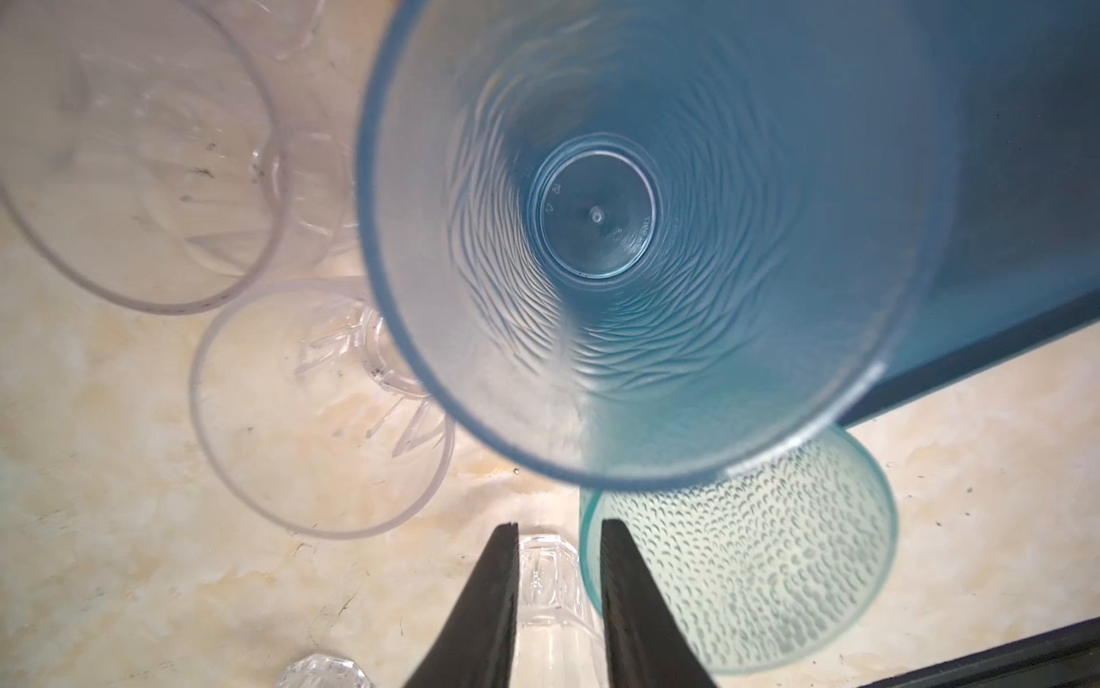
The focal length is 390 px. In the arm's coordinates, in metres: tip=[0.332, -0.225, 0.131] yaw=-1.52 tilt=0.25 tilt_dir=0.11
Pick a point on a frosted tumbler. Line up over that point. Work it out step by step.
Frosted tumbler: pixel (605, 178)
Going straight down, the gripper lands at: (555, 377)
Offset right in the image: about 0.024 m
Offset up in the image: about 0.096 m
Image right, in the arm's axes = (cos(yaw), sin(yaw)) = (cos(-1.52), sin(-1.52)) = (0.051, -0.999)
Image up, in the arm's axes = (-sin(yaw), cos(yaw)) = (0.999, 0.051)
Move = offset right * image right + offset up * image up = 0.024 * (0.051, -0.999) + 0.096 * (0.999, 0.051) = (0.097, -0.019) m
Goal = tip + move = (0.332, -0.225) + (0.097, -0.019) = (0.429, -0.244) m
Length of the move = sqrt(0.097^2 + (-0.019)^2) = 0.099 m
Lined up already (within 0.02 m)? 0.099 >= 0.02, so no
